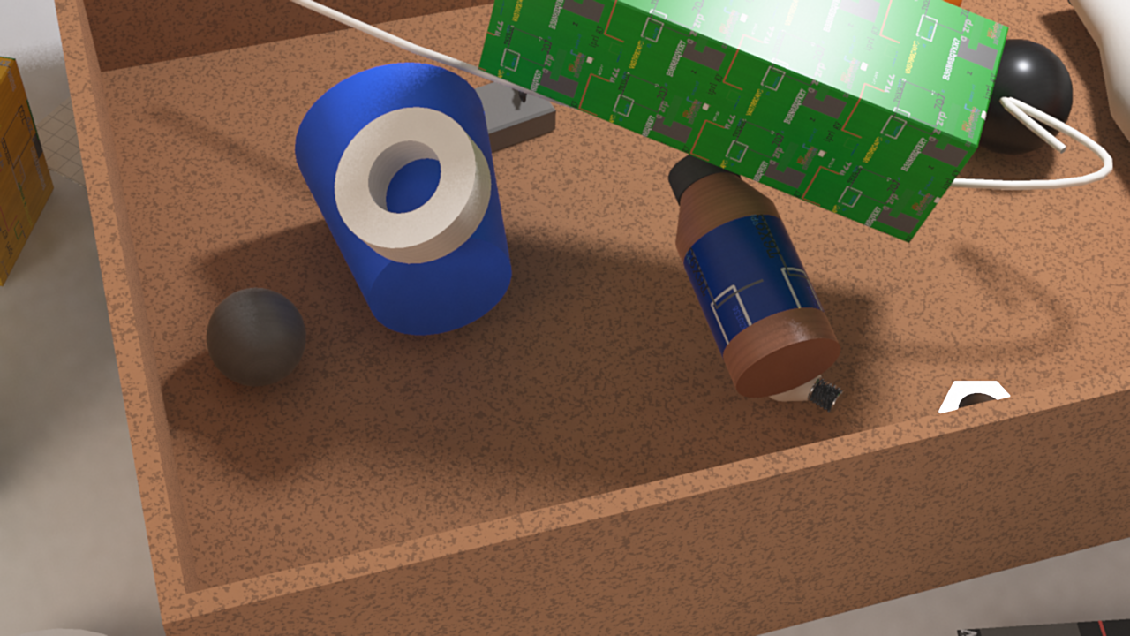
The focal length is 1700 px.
1. Teleop here, how wide is the roll of tape at [386, 158] so I can set the jaws? Roughly is fine.
~6 centimeters.
2. The bottle at [749, 282], length end to end? Roughly is fine.
~11 centimeters.
3. Could you tell me the width of the bottle at [749, 282]? Roughly is fine.
~5 centimeters.
4. open gripper how much for the ball at [256, 336]? Roughly is fine.
~4 centimeters.
